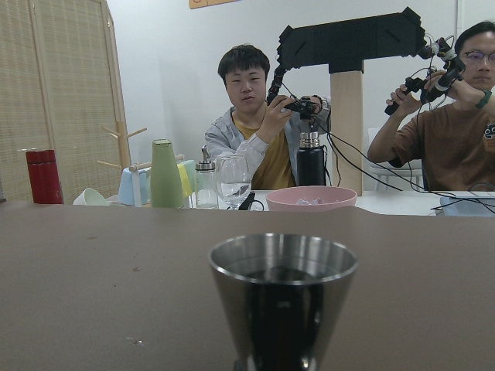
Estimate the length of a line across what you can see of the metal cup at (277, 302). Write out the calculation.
True size ~ 6.3 cm
Endpoints: (222, 302), (343, 302)
Apparent size = 343 - 222 = 121 px
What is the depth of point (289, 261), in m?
0.22
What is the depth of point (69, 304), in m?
0.35
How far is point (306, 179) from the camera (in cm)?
92.4
